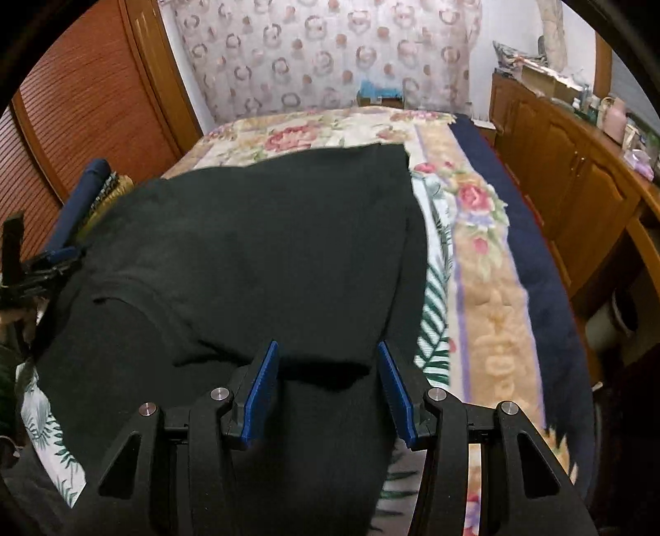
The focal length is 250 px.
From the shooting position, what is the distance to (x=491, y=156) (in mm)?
826

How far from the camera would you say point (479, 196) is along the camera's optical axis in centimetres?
67.1

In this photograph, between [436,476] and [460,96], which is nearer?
[436,476]

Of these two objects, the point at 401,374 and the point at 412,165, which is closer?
the point at 401,374

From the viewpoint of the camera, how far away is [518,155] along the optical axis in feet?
3.69

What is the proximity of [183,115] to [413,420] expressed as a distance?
1.84 meters

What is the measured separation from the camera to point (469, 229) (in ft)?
1.96

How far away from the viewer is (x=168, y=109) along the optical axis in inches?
37.75

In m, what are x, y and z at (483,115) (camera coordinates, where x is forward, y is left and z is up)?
(1.425, -1.282, 1.358)

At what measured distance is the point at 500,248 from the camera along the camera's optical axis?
1.823ft

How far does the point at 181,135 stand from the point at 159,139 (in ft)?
0.71

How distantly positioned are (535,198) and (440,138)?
0.72 metres

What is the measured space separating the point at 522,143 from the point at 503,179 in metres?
0.78

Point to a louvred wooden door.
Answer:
[83,124]

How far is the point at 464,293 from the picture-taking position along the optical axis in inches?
19.16

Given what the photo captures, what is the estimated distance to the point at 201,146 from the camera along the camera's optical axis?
1.15 metres

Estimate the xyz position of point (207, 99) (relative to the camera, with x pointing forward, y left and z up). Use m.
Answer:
(1.605, 1.012, 1.592)

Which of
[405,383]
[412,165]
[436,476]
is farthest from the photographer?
[412,165]
